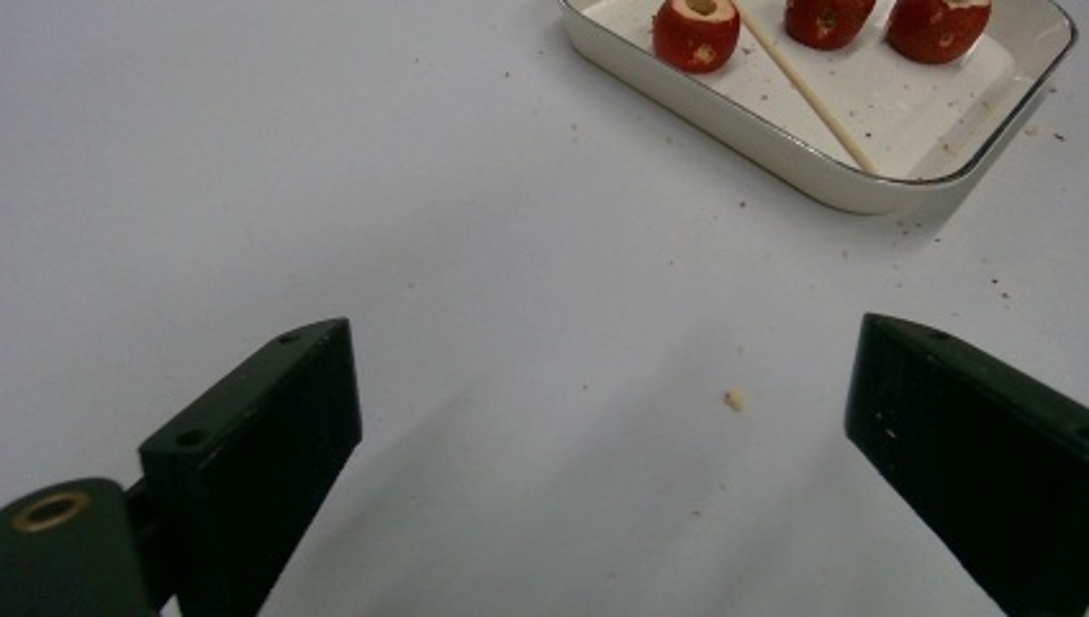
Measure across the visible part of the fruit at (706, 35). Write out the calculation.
True size ≈ 2.8 cm
Endpoints: (653, 35), (738, 35)
Apparent size = 738 − 653 = 85 px
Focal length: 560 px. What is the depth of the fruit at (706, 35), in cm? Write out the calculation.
Depth = focal length × true size / apparent size = 560 × 2.8 / 85 = 18.4 cm
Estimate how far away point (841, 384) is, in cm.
13.3
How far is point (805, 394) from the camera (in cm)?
13.1
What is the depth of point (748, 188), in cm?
16.8
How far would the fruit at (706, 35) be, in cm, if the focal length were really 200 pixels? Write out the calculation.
Depth = focal length × true size / apparent size = 200 × 2.8 / 85 = 6.6 cm
